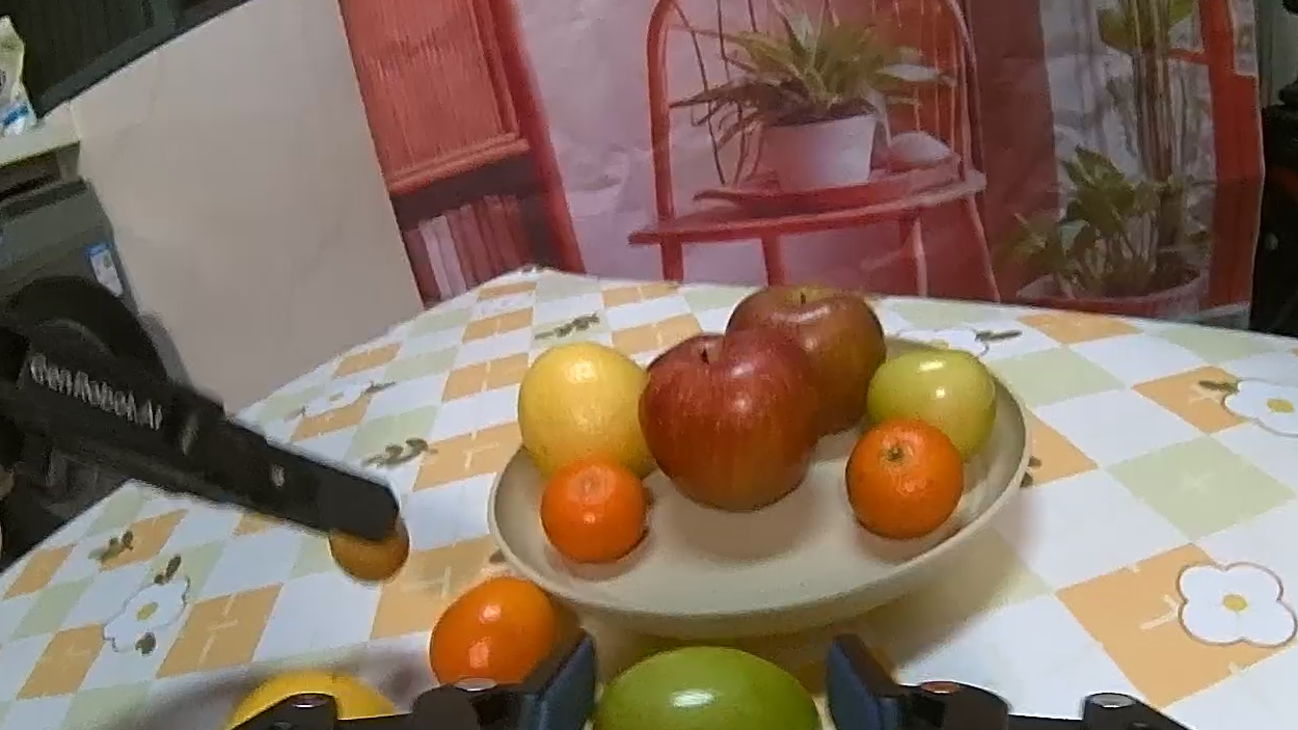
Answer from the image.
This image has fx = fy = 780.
So if the small orange fruit at x=902, y=468 were to go to where the tangerine at x=498, y=627 is, what's that move in the camera's left/right, up/down and forward/back? (in m)
Answer:
left 0.116m, down 0.044m and back 0.027m
To reach the tangerine, does the beige plate at x=787, y=567 need to go left or right, judging by the image?
Answer:
left
Looking at the gripper camera image, is the small orange fruit at x=902, y=468 narrower than 0.024m? (yes/no)
Answer:
no
